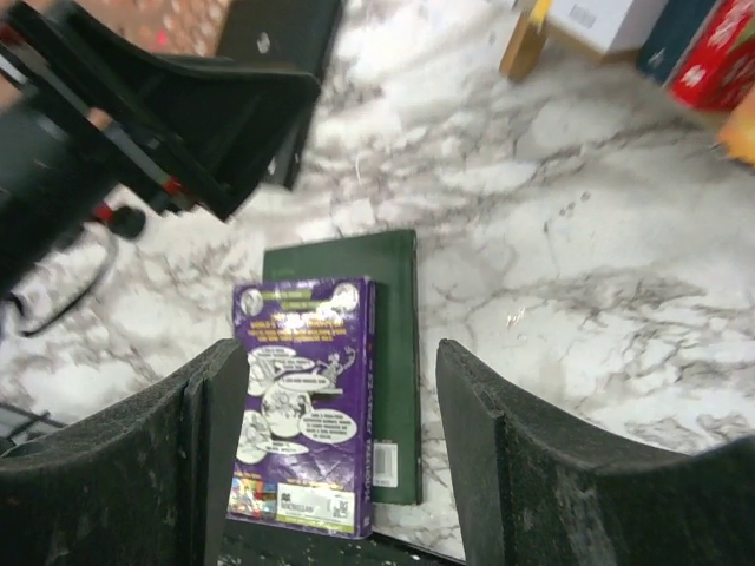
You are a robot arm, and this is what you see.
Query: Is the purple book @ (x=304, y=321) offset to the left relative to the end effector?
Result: yes
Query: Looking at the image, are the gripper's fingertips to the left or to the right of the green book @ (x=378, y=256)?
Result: left
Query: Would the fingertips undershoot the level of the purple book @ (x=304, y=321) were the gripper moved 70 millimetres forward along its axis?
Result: yes
